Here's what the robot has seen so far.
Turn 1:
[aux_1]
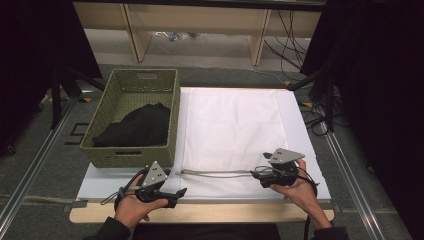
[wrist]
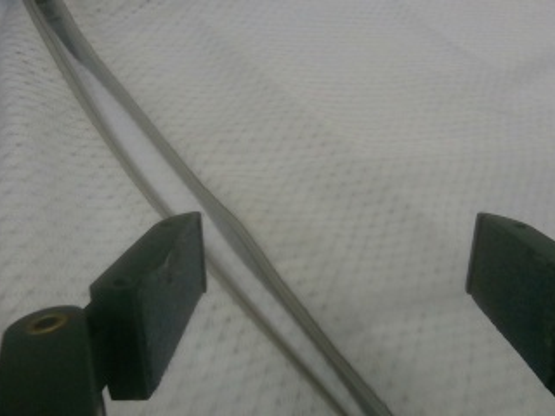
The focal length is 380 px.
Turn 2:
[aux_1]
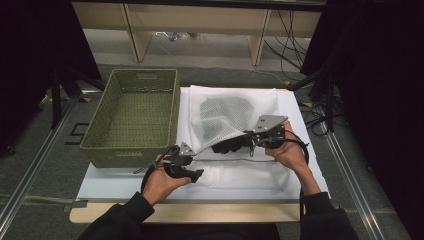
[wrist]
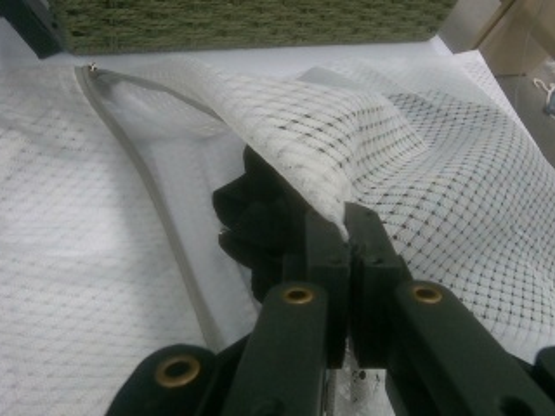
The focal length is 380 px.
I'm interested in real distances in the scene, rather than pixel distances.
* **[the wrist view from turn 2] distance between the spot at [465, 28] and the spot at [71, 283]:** 183.7 centimetres
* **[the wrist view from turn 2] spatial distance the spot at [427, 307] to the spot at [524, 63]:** 205.1 centimetres
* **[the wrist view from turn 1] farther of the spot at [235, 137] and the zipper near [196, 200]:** The spot at [235, 137]
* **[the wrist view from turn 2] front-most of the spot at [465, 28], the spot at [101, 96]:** The spot at [101, 96]
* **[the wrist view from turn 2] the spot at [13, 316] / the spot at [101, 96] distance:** 13.6 centimetres
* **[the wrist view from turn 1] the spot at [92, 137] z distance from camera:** 19.4 centimetres
